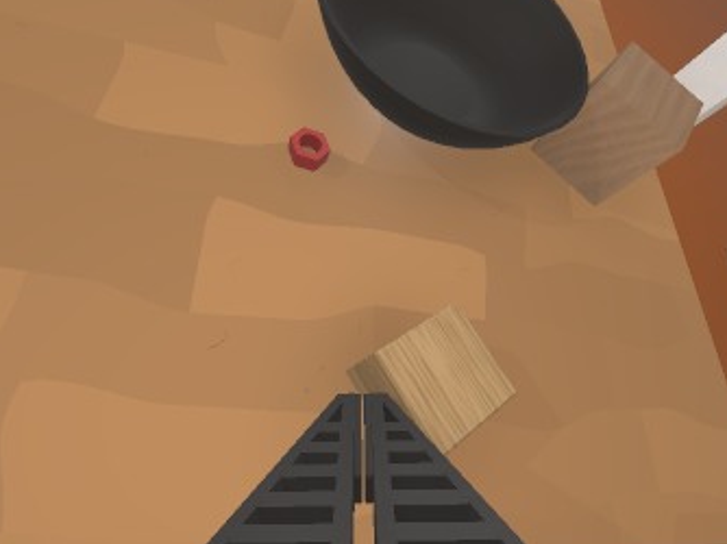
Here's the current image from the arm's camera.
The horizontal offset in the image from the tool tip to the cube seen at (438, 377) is 2.4 cm right.
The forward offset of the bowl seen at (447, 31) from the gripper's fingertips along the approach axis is 17.6 cm.
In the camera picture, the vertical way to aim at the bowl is up.
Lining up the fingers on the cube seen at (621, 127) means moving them 13.1 cm right and 8.0 cm up.
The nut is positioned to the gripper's left.
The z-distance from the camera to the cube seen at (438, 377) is 12.2 cm.
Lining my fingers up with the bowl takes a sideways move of 5.2 cm right.
